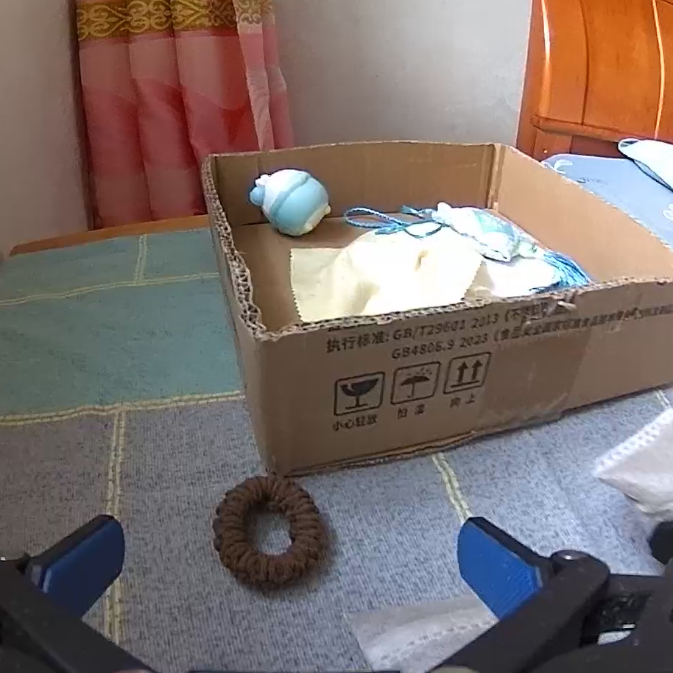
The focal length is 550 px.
Operator: The brown scrunchie is fixed in place. Closer to the camera or farther from it: which way does the blue plush toy have to go to reach it?
a) closer
b) farther
Robot: a)
Operator: Measured from the camera, is the blue plush toy closer or farther than the cardboard box at pixel (358, 387)?
a) farther
b) closer
Robot: a)
Operator: In the robot's view, is the brown scrunchie wider than 100 mm?
a) No
b) Yes
Robot: a)
Operator: To bring the blue plush toy over to the cardboard box at pixel (358, 387), does the robot need to move it down or up in the image?
a) up
b) down
Robot: b)
